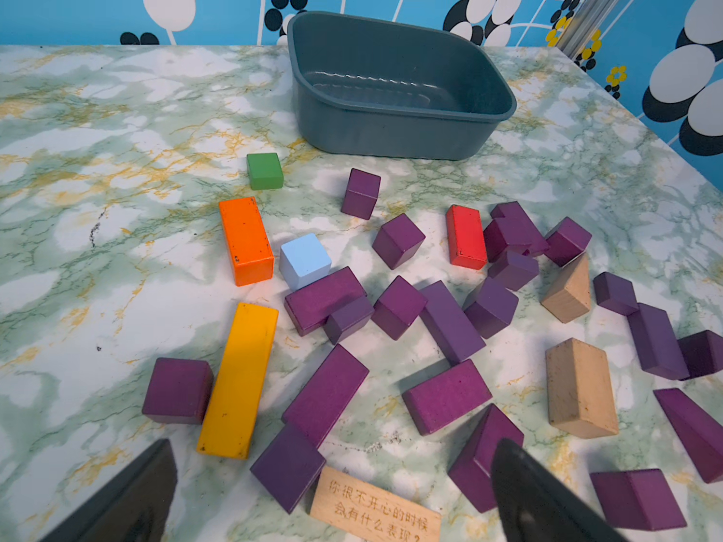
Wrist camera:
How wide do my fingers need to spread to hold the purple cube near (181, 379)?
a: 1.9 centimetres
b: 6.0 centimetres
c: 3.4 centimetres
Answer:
c
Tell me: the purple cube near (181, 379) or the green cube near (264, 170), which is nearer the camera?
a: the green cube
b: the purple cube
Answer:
b
